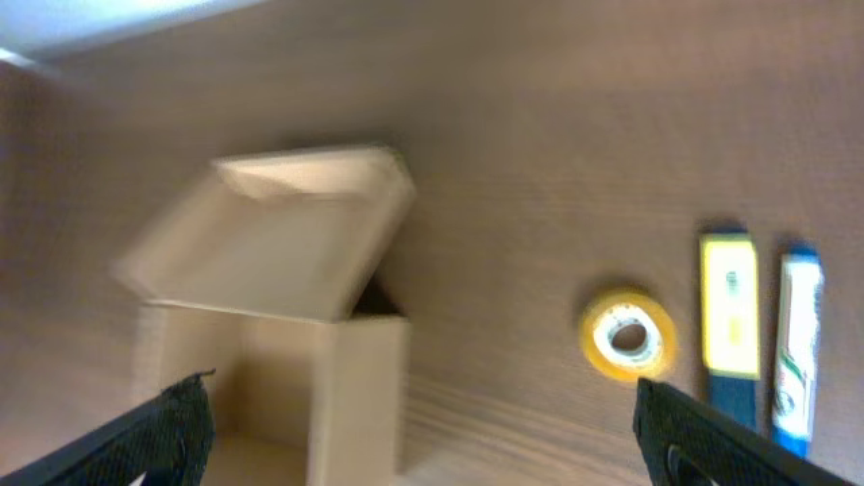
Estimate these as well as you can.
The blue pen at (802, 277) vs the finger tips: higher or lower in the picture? higher
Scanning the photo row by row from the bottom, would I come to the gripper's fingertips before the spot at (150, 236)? yes
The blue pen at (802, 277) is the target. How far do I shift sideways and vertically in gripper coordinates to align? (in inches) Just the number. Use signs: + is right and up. [8.1, -1.8]
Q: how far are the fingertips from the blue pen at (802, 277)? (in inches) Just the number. 10.0
